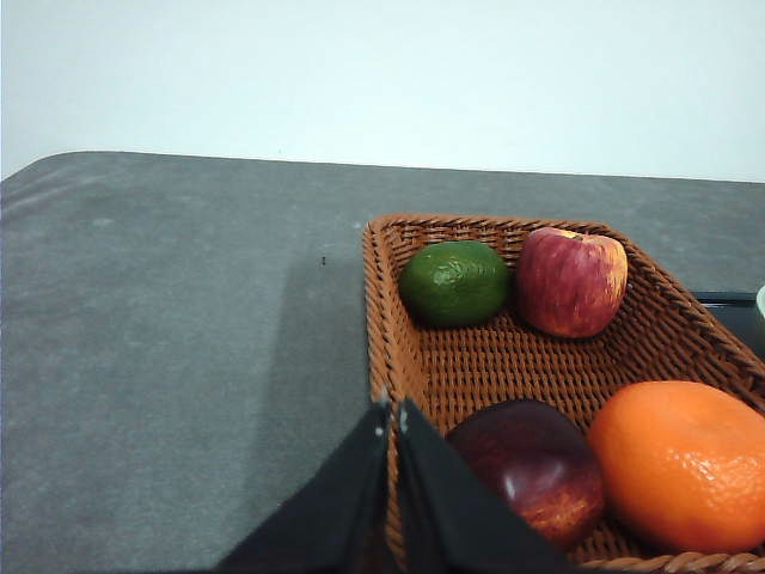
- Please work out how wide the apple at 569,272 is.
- approximately 67 mm
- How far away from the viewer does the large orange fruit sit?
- approximately 214 mm
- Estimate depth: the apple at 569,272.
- approximately 337 mm
